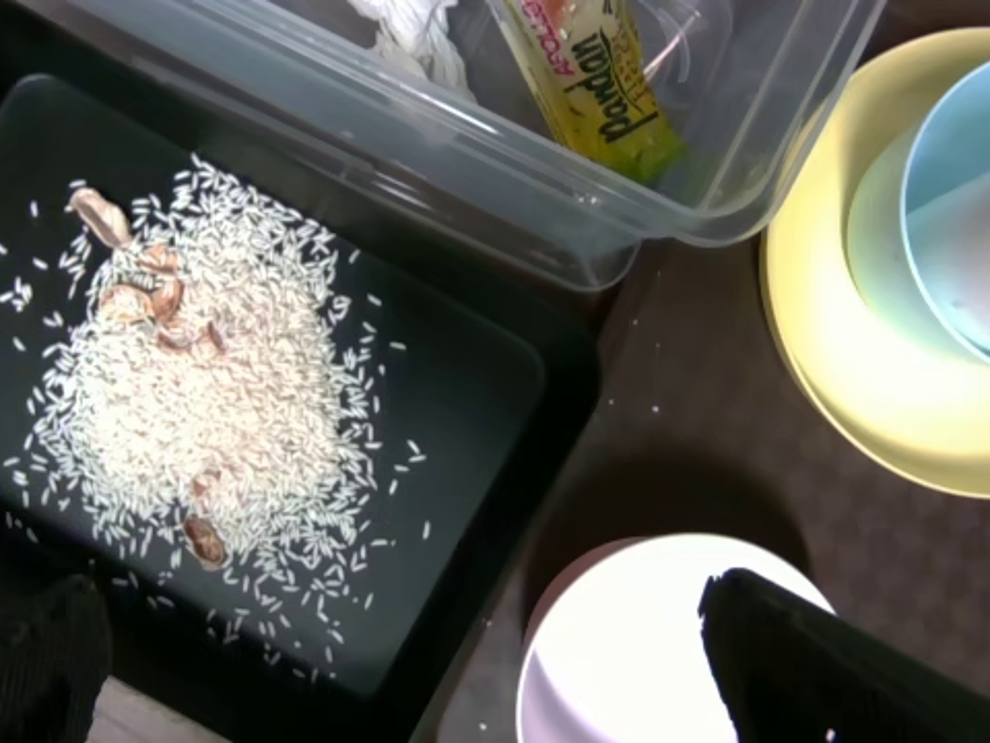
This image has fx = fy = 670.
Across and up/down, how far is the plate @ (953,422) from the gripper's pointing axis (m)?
Right: 0.233 m, then down: 0.069 m.

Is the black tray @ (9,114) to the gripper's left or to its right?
Left.

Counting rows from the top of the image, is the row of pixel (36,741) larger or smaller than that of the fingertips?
Larger.

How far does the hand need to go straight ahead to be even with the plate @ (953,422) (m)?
0.172 m.

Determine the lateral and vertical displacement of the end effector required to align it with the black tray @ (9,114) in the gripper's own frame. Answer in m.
Left: 0.156 m, then up: 0.048 m.

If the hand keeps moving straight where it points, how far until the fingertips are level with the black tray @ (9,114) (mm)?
213 mm.

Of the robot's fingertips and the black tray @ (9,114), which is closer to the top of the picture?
The black tray @ (9,114).

